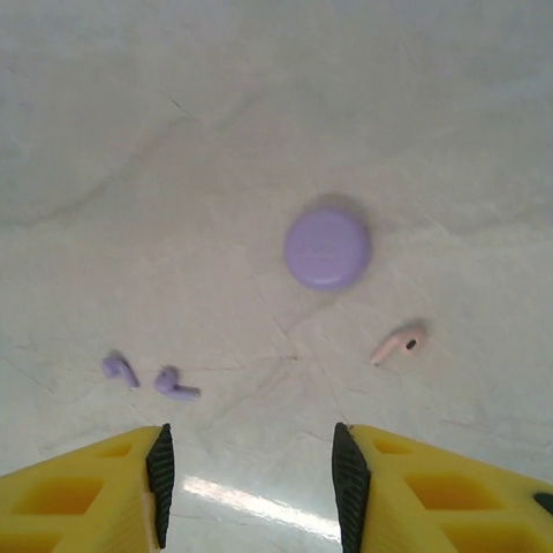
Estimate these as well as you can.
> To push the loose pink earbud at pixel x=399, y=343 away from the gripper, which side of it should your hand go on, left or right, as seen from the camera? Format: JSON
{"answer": "left"}
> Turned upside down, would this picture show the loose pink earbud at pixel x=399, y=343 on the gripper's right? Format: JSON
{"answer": "no"}
